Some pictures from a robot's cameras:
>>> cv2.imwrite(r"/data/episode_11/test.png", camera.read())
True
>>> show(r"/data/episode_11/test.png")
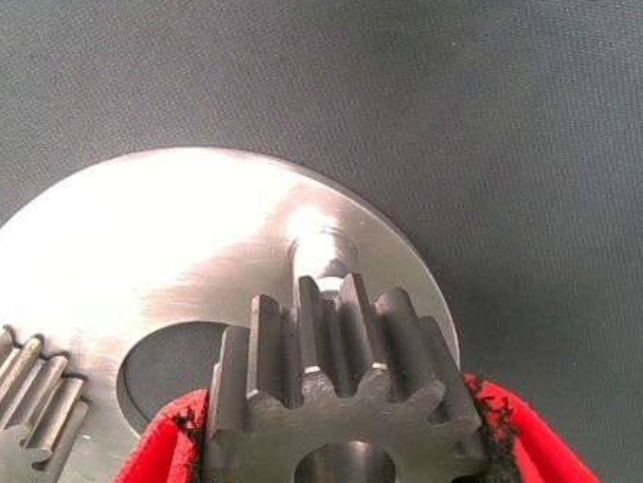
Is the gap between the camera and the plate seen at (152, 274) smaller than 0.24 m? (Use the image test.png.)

Yes

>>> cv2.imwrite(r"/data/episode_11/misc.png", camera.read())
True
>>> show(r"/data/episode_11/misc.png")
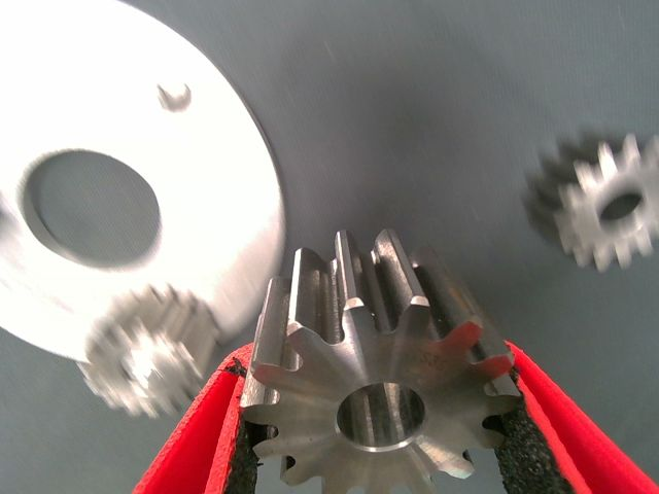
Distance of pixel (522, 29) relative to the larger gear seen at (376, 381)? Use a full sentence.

Taking depth into account, the larger gear seen at (376, 381) and pixel (522, 29) are 0.131 m apart.

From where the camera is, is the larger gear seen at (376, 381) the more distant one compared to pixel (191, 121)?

No

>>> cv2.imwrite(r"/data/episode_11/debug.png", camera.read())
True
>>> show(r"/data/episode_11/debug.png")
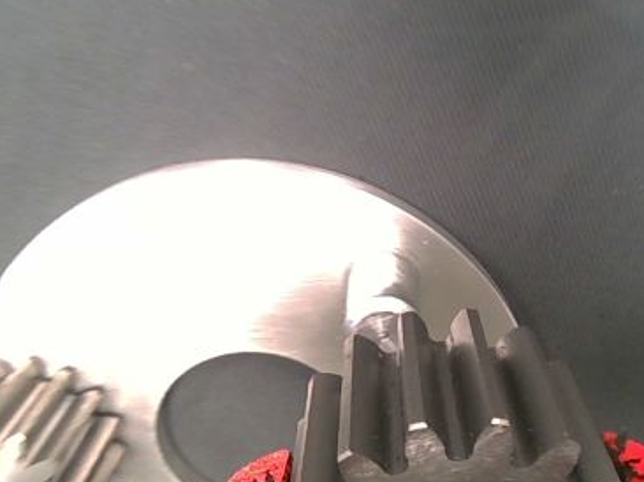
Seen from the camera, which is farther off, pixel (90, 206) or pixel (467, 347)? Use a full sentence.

From the camera's viewpoint, the farther of pixel (90, 206) and pixel (467, 347) is pixel (90, 206).

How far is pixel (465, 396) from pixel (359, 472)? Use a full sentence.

The real-world distance between pixel (465, 396) and pixel (359, 472) is approximately 0.015 m.

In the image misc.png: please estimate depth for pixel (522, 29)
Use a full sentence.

The camera's distance to pixel (522, 29) comes out to 0.135 m.

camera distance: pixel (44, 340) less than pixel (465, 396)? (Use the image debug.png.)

No

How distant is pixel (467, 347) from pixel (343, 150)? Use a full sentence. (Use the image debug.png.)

Taking depth into account, pixel (343, 150) and pixel (467, 347) are 0.071 m apart.

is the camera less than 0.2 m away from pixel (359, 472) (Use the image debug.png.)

Yes

